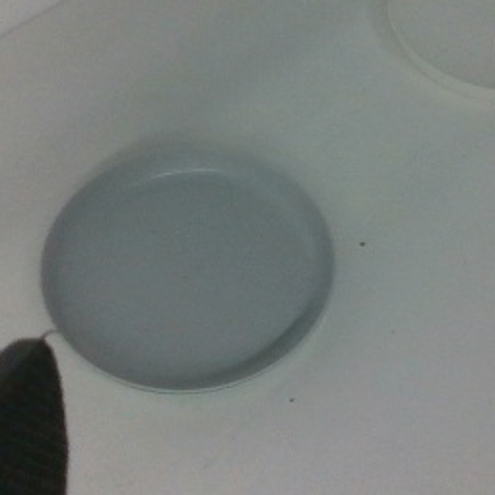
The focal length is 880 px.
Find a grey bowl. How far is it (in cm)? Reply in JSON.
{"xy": [189, 266], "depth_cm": 59.1}
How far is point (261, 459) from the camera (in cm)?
50.6
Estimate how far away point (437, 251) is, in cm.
59.8
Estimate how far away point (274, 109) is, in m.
0.685
